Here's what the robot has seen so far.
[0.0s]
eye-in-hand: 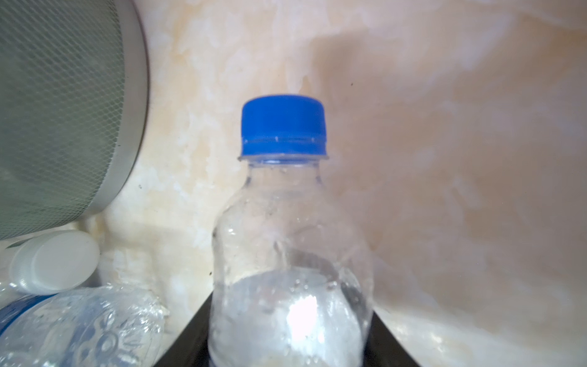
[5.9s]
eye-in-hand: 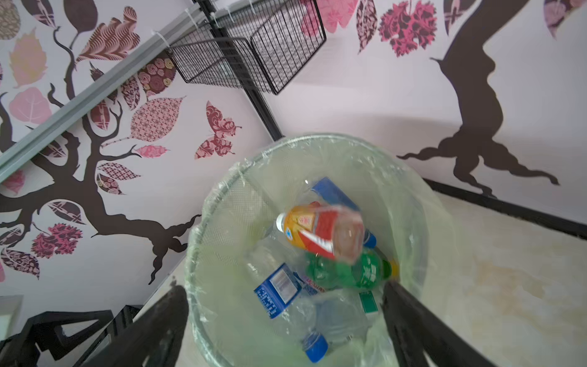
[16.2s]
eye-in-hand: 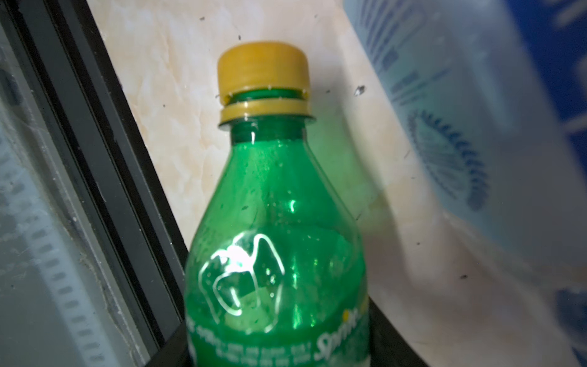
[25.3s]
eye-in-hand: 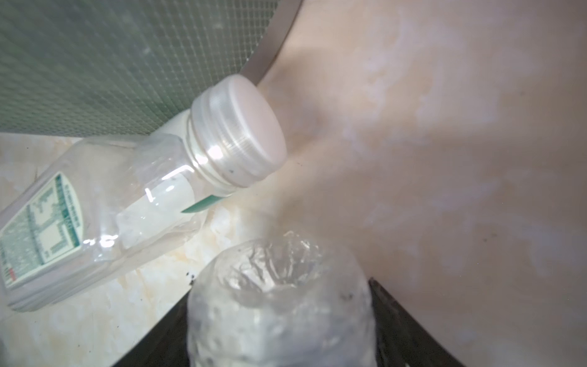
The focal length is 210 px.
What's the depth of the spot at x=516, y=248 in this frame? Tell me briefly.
Roughly 8.3 cm.
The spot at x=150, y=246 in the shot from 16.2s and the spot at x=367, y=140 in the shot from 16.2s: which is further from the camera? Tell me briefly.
Looks like the spot at x=150, y=246 in the shot from 16.2s.
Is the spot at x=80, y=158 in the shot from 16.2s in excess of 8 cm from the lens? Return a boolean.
True
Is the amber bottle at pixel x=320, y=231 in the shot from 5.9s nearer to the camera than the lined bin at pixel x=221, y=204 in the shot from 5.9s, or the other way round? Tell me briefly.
The amber bottle sits closer.
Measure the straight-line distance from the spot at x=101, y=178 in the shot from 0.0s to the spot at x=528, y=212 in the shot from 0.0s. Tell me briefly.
I get 24.0 cm.
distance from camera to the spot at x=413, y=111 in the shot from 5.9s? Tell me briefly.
I'd estimate 42.6 cm.
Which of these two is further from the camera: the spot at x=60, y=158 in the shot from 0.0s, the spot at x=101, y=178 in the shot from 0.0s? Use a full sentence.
The spot at x=101, y=178 in the shot from 0.0s is the more distant one.
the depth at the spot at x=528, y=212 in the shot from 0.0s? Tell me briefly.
About 9.2 cm from the camera.
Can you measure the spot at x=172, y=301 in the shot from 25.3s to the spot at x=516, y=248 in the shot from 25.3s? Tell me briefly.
My estimate is 18.6 cm.
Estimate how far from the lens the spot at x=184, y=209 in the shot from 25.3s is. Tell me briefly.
About 8.5 cm from the camera.
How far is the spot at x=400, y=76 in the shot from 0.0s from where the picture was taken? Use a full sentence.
The spot at x=400, y=76 in the shot from 0.0s sits about 10.1 cm away.
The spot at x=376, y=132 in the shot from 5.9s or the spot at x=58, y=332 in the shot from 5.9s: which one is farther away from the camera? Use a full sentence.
My answer is the spot at x=376, y=132 in the shot from 5.9s.
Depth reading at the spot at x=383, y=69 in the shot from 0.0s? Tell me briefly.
Its depth is about 10.3 cm.
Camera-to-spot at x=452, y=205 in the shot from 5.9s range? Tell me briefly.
I'd estimate 44.6 cm.
